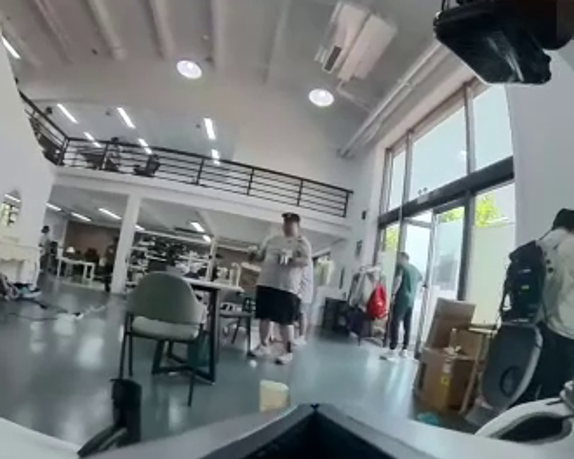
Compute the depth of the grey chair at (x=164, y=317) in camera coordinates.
The depth is 135.0 centimeters.
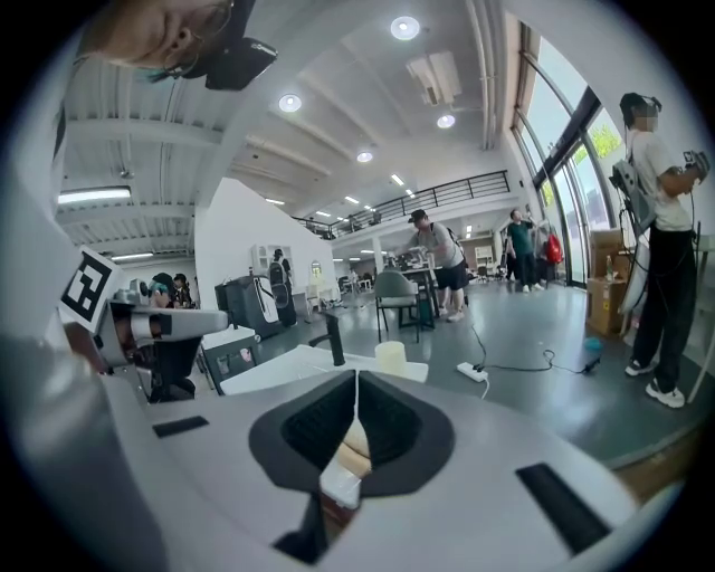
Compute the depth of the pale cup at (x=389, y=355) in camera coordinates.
The depth is 42.6 centimeters.
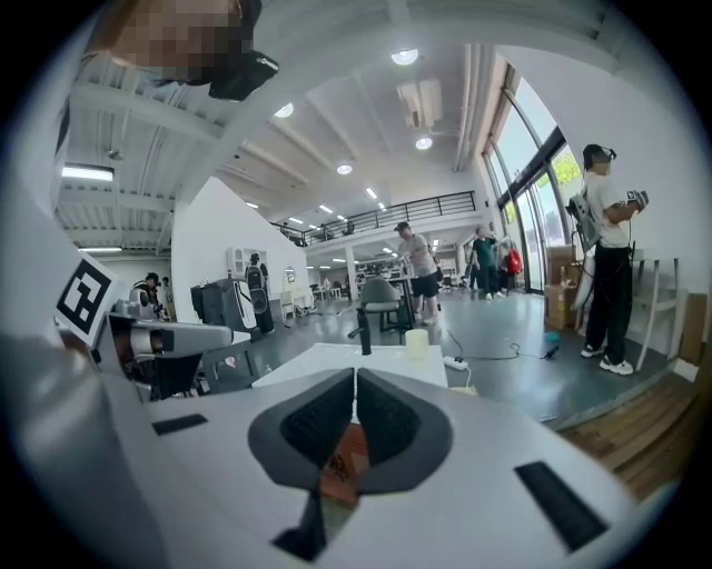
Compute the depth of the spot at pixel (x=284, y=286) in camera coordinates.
The depth is 466.1 centimeters.
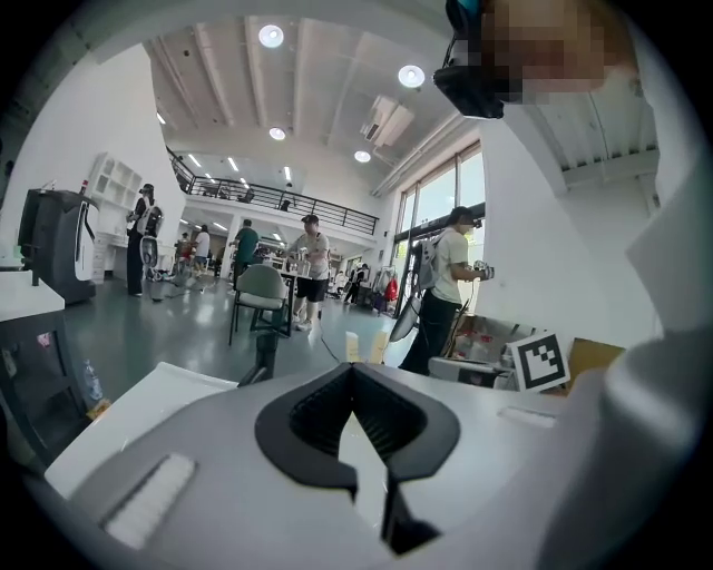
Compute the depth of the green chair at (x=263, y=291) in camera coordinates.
The depth is 134.1 centimeters.
